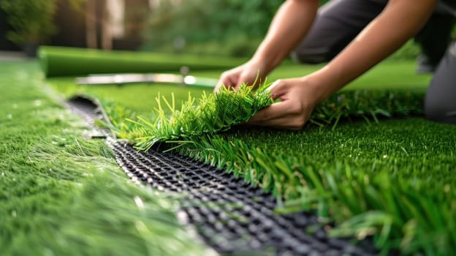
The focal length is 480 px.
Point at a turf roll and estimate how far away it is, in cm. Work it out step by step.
Position in the image: (121, 62)
Endpoints: (39, 61), (241, 62)
Apparent span = √((241 - 39)² + (62 - 61)²) = 202 px
True span ≈ 95.0 cm
Distance from the camera = focal length · true span / apparent span = 480 · 95.0 / 202 = 225.7 cm
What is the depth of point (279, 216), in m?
0.453
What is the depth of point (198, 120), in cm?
62.7
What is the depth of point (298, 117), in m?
0.672
